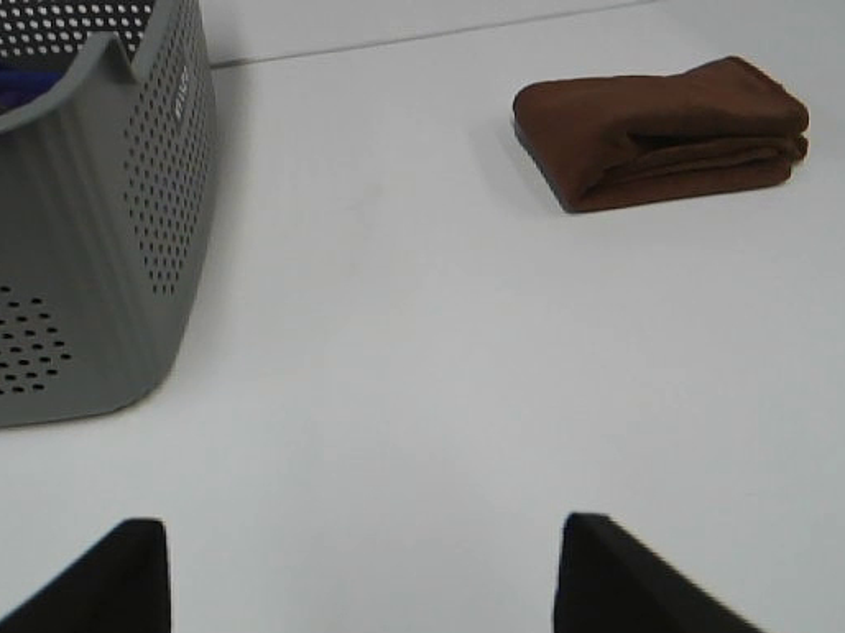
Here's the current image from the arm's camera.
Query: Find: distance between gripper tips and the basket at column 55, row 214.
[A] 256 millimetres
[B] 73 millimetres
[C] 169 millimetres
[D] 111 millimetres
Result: A
